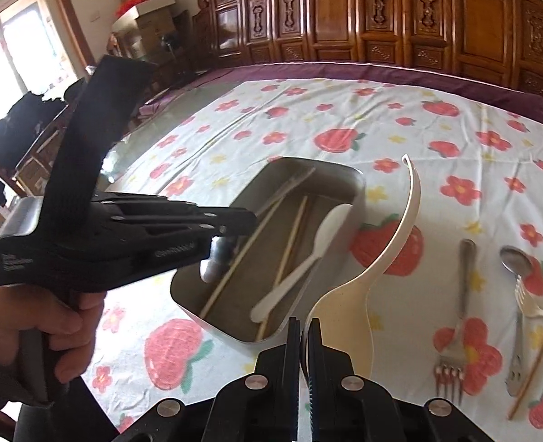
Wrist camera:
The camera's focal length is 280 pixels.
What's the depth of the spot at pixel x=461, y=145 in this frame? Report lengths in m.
0.360 meters.
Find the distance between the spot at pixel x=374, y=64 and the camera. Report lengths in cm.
104.9 centimeters.
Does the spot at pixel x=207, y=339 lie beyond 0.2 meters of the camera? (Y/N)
Y.
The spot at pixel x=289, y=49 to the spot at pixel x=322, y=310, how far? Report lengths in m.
1.546 meters.
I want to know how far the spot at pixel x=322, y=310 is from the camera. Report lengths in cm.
13.0 centimeters.
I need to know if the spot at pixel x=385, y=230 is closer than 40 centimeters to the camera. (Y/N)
Y.
